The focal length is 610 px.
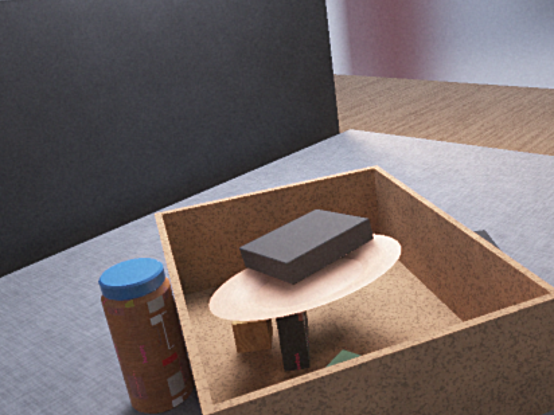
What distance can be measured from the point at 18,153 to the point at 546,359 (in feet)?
2.70

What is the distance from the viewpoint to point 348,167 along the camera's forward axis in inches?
47.91

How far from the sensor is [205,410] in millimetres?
430

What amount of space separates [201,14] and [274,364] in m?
0.75

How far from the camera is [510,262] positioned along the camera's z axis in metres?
0.54

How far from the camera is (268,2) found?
4.209 feet

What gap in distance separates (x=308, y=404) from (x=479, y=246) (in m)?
0.25

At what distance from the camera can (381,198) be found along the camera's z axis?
32.84 inches

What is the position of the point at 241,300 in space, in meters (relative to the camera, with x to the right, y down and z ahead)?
(-0.033, 0.092, 0.616)

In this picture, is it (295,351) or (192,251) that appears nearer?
(295,351)

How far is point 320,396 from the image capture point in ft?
1.47

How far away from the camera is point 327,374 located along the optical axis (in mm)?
442

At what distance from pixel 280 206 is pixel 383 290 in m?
0.18

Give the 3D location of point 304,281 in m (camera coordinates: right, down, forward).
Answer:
(0.029, 0.075, 0.625)

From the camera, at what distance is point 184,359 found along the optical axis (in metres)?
0.62
